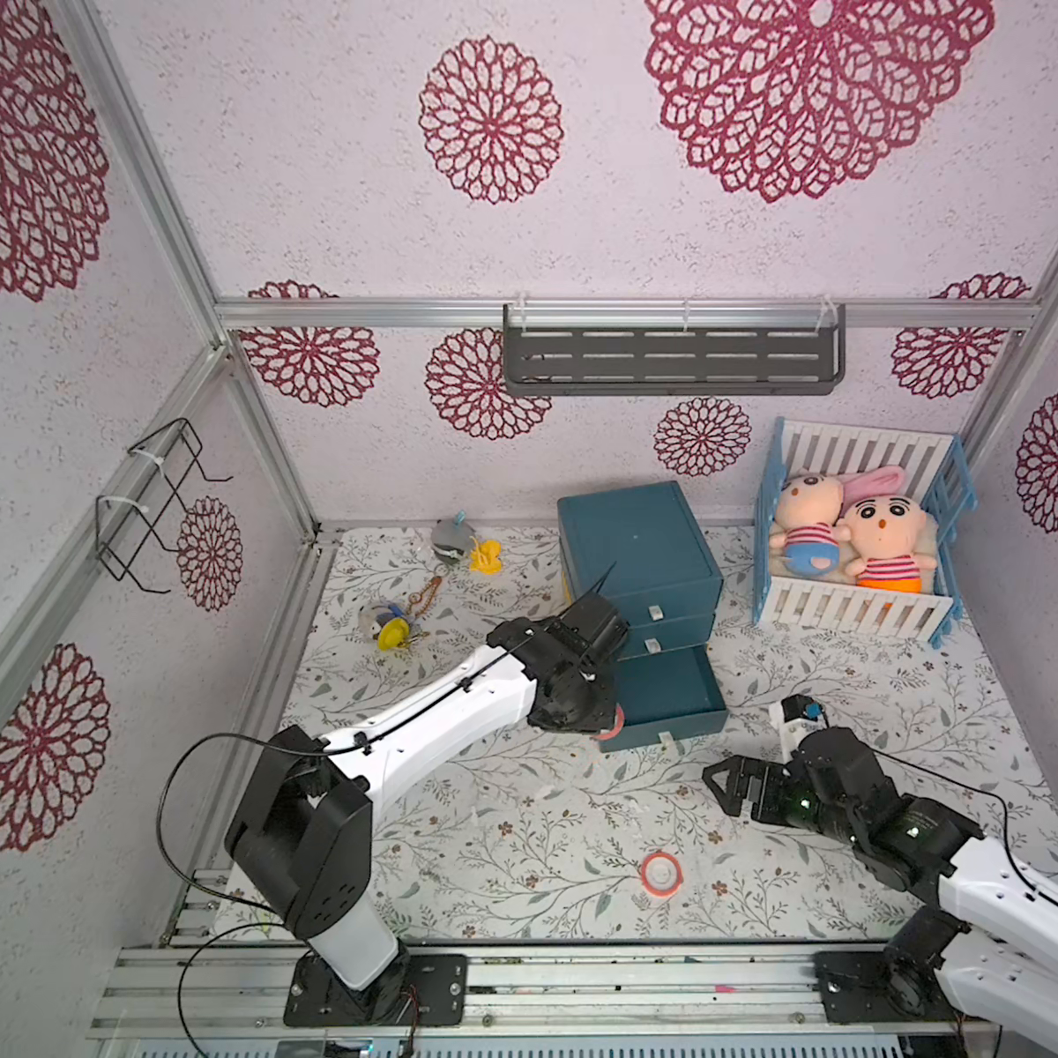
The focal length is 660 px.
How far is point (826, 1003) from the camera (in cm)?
74.5
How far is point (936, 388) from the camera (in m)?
1.08
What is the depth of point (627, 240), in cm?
89.5
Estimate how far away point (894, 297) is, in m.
0.95
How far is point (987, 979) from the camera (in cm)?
60.0
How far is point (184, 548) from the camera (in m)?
0.91
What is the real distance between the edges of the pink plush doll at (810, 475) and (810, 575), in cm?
16.9
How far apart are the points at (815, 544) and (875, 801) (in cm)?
52.9
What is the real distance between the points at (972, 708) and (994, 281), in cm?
62.7
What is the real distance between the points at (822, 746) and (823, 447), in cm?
65.1
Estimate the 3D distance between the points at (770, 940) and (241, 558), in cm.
95.8
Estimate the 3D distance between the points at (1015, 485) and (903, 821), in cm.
70.5
